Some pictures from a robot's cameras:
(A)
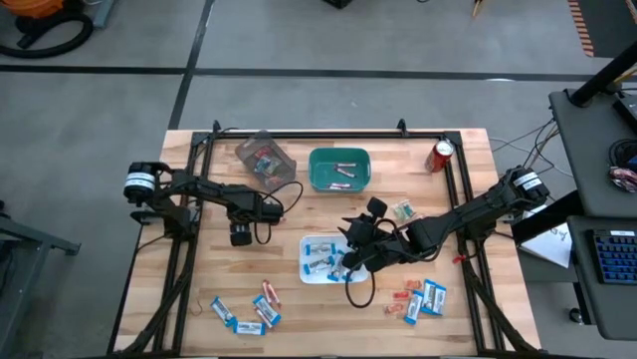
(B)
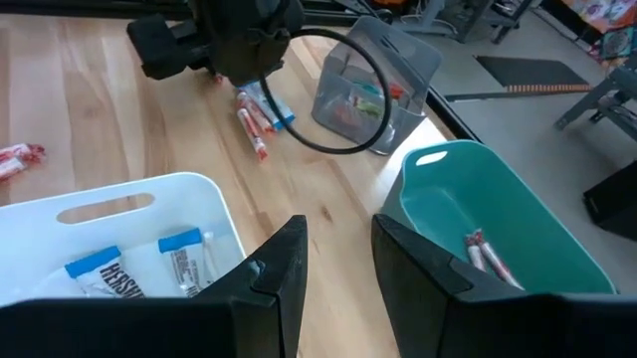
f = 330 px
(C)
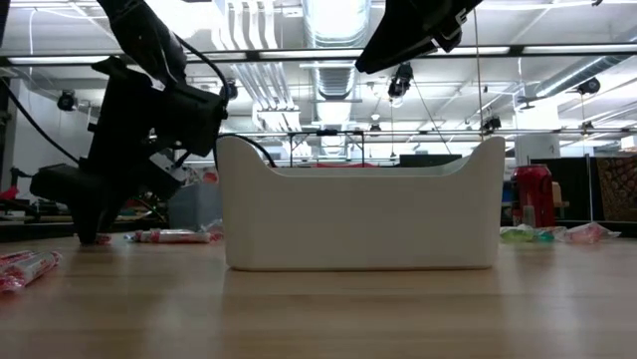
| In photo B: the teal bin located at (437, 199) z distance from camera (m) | 0.398 |
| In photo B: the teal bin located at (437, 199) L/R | right |
